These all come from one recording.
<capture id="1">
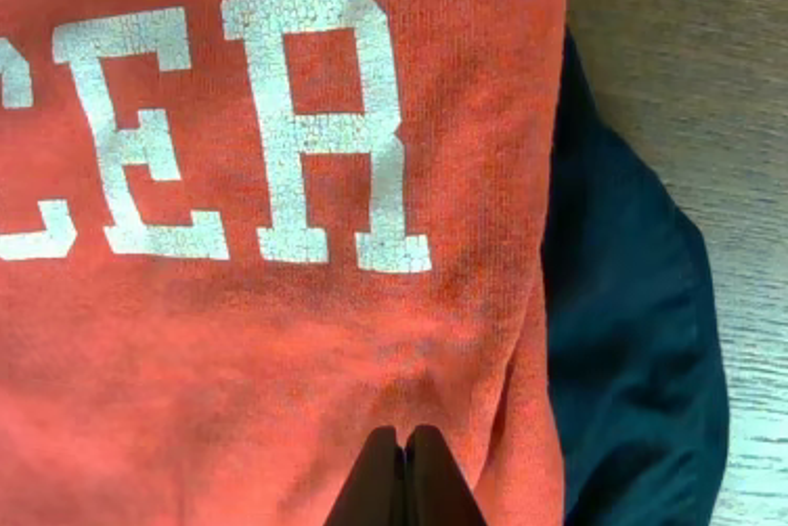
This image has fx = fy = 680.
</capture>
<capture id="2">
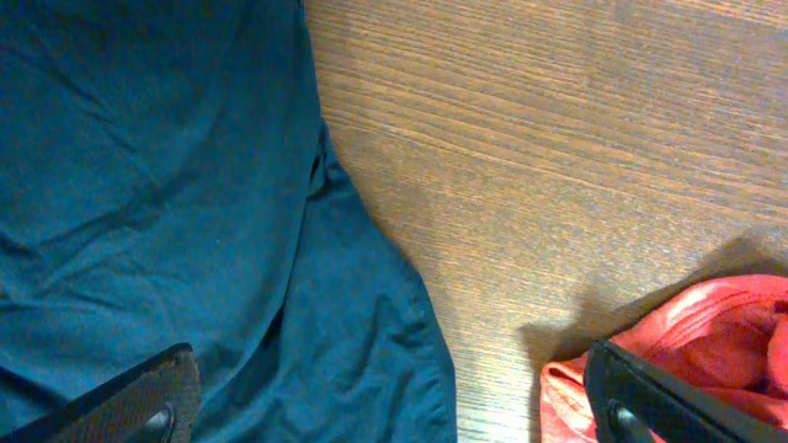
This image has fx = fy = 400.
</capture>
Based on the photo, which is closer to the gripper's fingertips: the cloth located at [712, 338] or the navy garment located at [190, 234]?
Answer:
The navy garment.
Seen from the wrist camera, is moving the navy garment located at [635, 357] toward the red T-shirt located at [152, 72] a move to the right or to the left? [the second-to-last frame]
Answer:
Left.
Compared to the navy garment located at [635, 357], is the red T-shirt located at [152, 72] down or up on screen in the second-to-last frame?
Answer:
Up.
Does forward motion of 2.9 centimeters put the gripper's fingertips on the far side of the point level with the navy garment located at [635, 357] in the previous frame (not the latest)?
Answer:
No.
